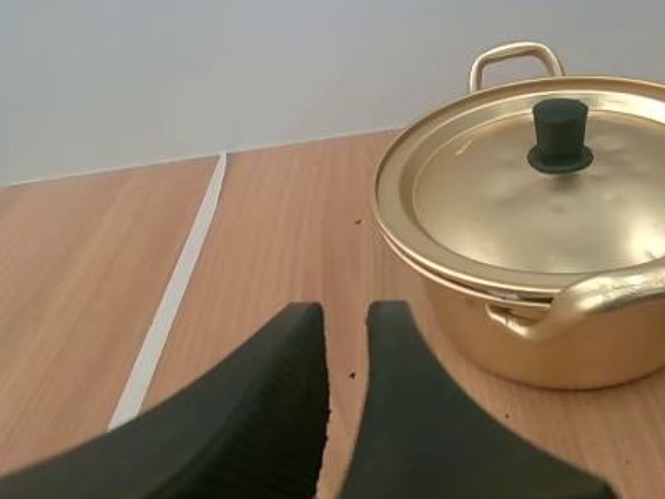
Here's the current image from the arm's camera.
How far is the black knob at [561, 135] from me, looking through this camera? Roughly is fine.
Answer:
around 25 cm
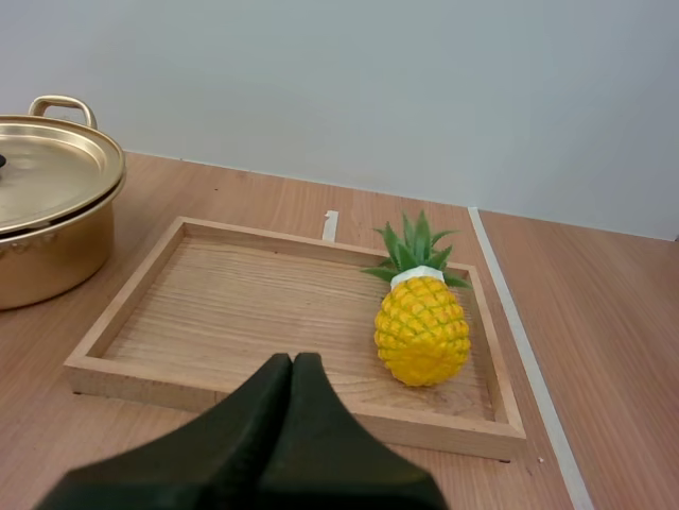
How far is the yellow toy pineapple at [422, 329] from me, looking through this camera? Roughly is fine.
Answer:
around 23 cm
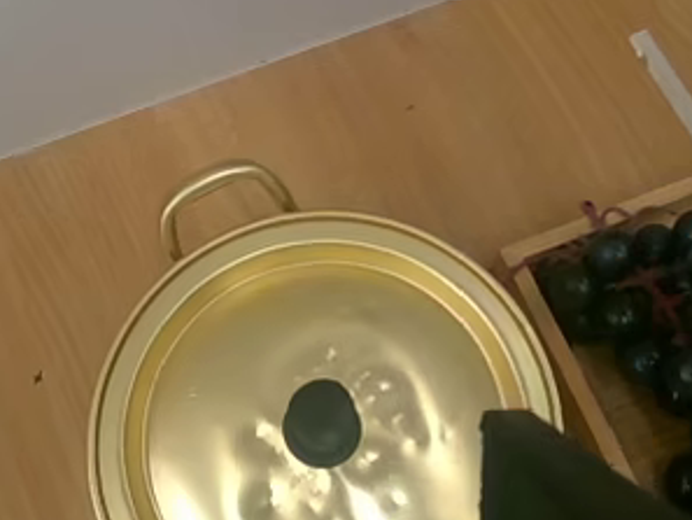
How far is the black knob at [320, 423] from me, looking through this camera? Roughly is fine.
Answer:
around 31 cm
